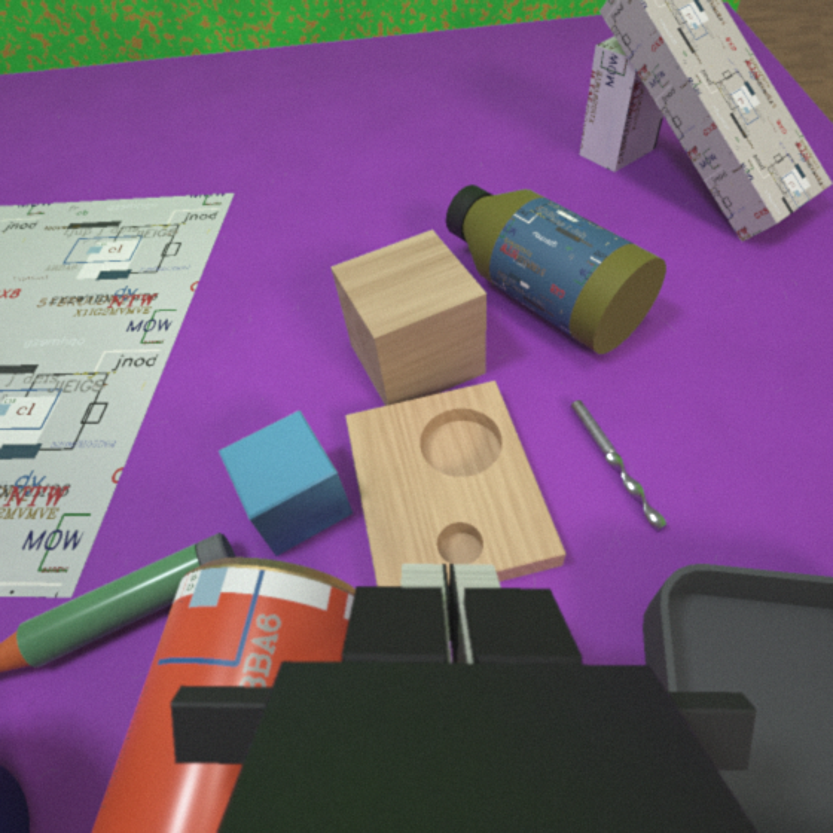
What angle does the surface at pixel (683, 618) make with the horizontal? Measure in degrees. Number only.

0

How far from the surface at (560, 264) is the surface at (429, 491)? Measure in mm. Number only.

125

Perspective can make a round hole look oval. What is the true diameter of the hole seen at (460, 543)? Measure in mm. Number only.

19

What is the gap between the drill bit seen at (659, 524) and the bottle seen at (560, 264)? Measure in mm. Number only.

27

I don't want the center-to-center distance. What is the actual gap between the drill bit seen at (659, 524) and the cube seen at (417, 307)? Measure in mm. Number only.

47

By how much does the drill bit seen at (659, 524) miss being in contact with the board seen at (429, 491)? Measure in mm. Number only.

32

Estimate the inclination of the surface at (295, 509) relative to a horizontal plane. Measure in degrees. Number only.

90

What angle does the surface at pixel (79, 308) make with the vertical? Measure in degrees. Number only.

90

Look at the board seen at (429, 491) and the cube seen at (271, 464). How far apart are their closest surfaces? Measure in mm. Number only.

5

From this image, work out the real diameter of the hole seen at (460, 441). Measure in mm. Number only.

37

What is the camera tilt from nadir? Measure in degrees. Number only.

37

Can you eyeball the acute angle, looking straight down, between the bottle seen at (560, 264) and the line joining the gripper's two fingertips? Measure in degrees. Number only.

49

